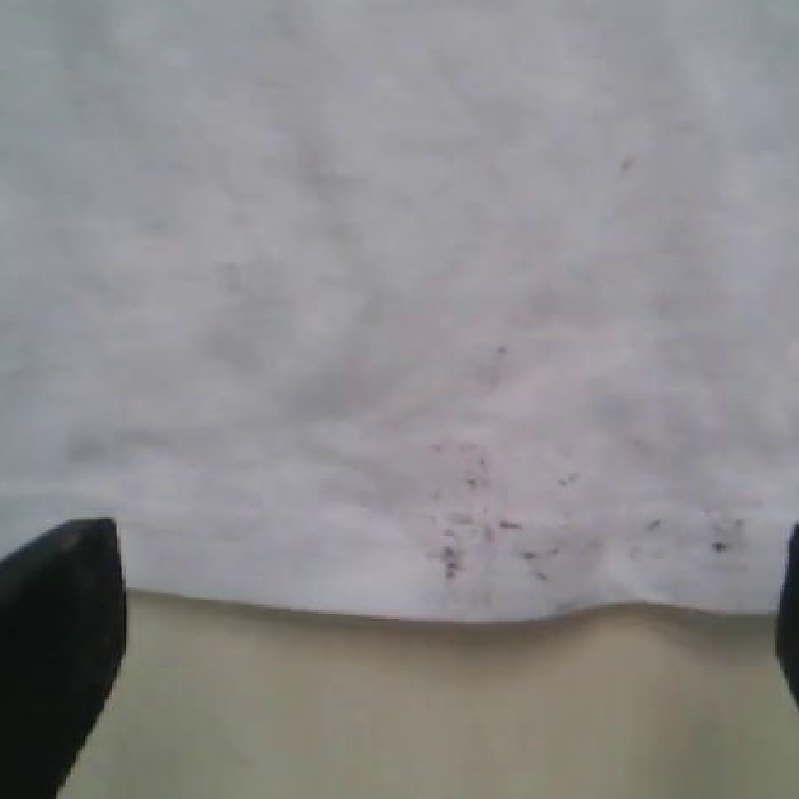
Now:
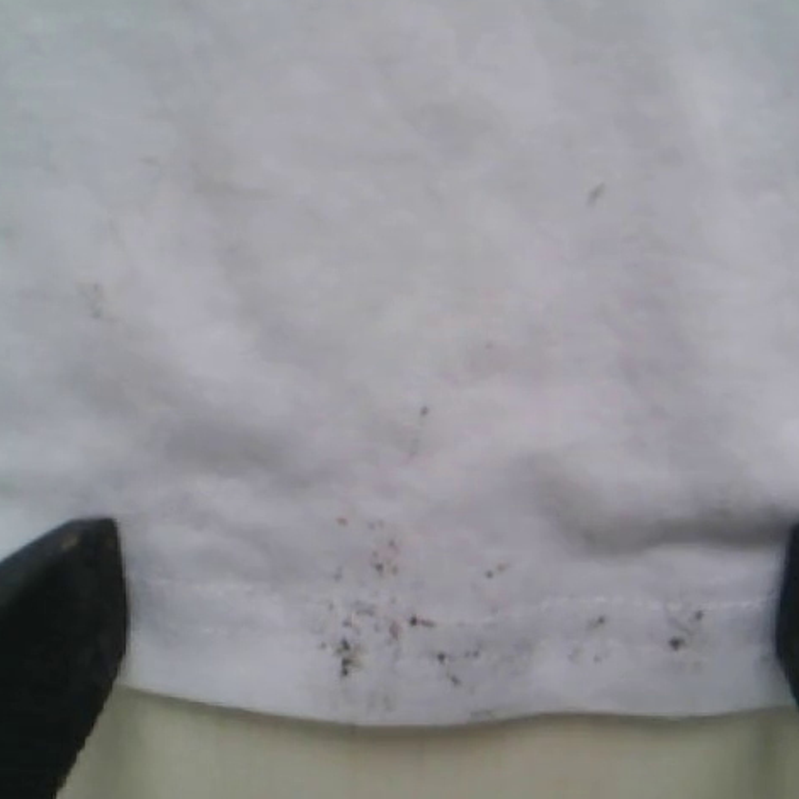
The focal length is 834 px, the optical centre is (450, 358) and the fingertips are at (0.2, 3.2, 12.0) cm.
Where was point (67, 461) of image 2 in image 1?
[212, 415]
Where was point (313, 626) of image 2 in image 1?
[420, 538]
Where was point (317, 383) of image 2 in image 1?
[412, 333]
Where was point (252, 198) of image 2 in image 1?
[352, 186]
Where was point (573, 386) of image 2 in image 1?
[621, 322]
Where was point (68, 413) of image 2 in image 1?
[212, 375]
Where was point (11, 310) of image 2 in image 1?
[163, 290]
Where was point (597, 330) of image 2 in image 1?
[633, 275]
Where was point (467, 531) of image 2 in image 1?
[543, 446]
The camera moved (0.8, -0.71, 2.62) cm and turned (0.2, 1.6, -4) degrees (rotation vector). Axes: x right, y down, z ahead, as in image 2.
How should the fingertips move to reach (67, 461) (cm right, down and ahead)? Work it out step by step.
Match in image 1: (212, 415)
Lens distortion: small
Without the rotation = (212, 415) rotated by (-0.2, -1.6, 4) degrees = (183, 401)
Parallax in x = 183 - 67 = 116 px
Pixels from centre = 183 - 450 = -267 px
Depth = (focal length * move right - pixels from centre * move ahead) / parallax = (834 * 0.8 - (-267) * 2.62) / 116 = (667.2 - (-699.54)) / 116 = 1366.74 / 116 = 11.8 cm
Right of the camera = (x - centre x) * depth / focal length = (67 - 450) * 11.8 / 834 = -5.4 cm
Down from the camera = (y - centre y) * depth / focal length = (461 - 358) * 11.8 / 834 = 1.5 cm
Offset = (right, down, depth) - fingertips = (-5.4, 1.5, 11.8) - (0.2, 3.2, 12.0) = (-5.6, -1.7, -0.2) cm
If I closed now, would that point be between the fingertips? no
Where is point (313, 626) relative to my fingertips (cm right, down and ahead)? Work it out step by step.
Match in image 1: (420, 538)
Lens distortion: small
Without the rotation = (420, 538) rotated by (-0.2, -1.6, 4) degrees = (384, 538)
Parallax in y = 538 - 626 = -88 px
Pixels from centre = 538 - 358 = 180 px
Depth = (focal length * move down - pixels from centre * move ahead) / parallax = (834 * (-0.71) - 180 * 2.62) / (-88) = (-592.14 - 471.6) / (-88) = -1063.74 / (-88) = 12.1 cm
Right of the camera = (x - centre x) * depth / focal length = (313 - 450) * 12.1 / 834 = -2.0 cm
Down from the camera = (y - centre y) * depth / focal length = (626 - 358) * 12.1 / 834 = 3.9 cm
Offset = (right, down, depth) - fingertips = (-2.0, 3.9, 12.1) - (0.2, 3.2, 12.0) = (-2.2, 0.7, 0.1) cm
If I closed now, would that point be between the fingertips? maybe
